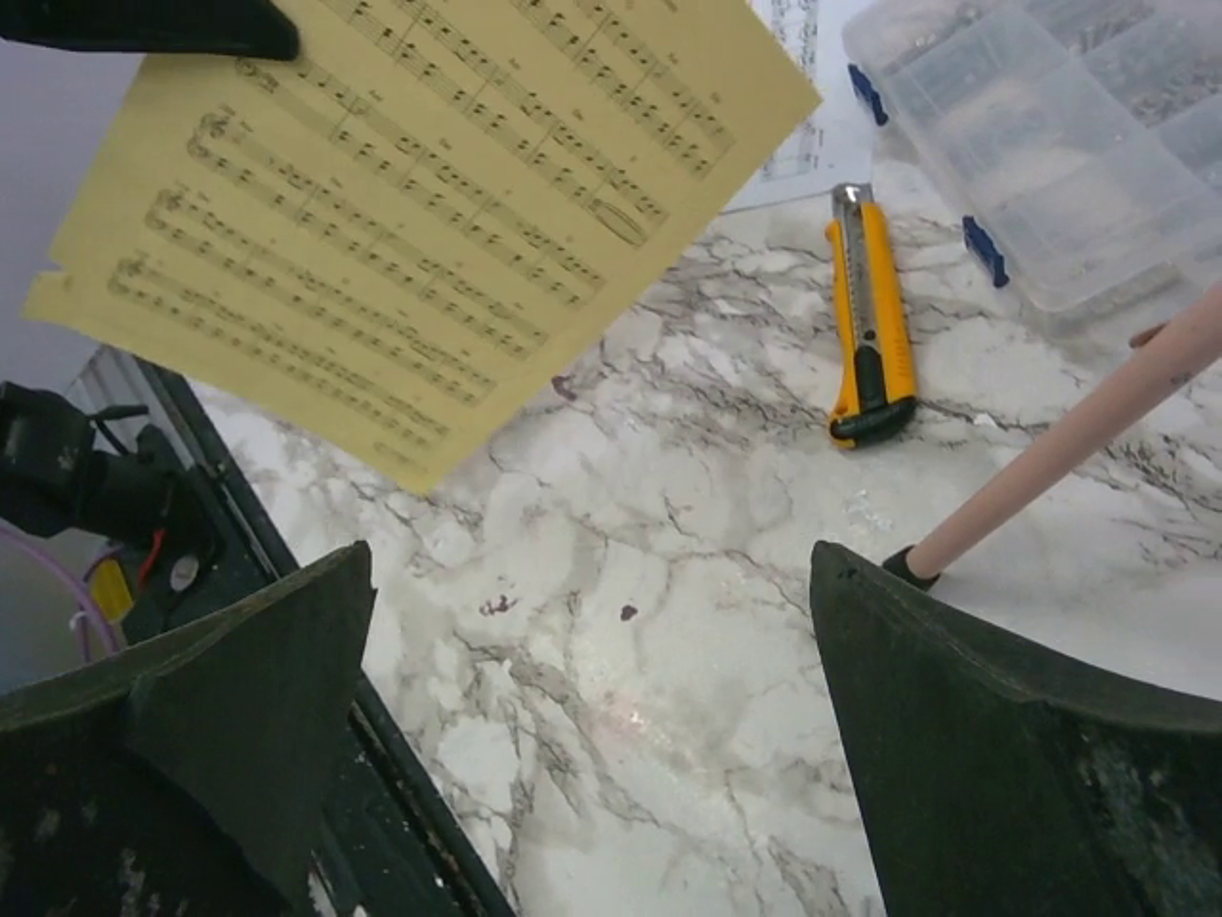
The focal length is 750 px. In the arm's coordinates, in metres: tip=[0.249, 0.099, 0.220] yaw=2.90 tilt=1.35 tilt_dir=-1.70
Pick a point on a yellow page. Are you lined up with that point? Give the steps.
Yellow page: pixel (375, 234)
Going straight down, the gripper lands at: (834, 697)
Offset right in the image ≈ -0.125 m
Offset up in the image ≈ 0.173 m
Image right, in the arm's axes = (cos(yaw), sin(yaw)) = (cos(2.90), sin(2.90)) = (-0.971, 0.239)
Image up, in the arm's axes = (-sin(yaw), cos(yaw)) = (-0.239, -0.971)
Move = offset right * image right + offset up * image up = -0.125 * (-0.971, 0.239) + 0.173 * (-0.239, -0.971) = (0.080, -0.198) m
Target = tip + move = (0.249, 0.099) + (0.080, -0.198) = (0.329, -0.099) m
Length of the move = sqrt(0.080^2 + (-0.198)^2) = 0.214 m
Lined up (within 0.02 m)? 0.214 >= 0.02, so no
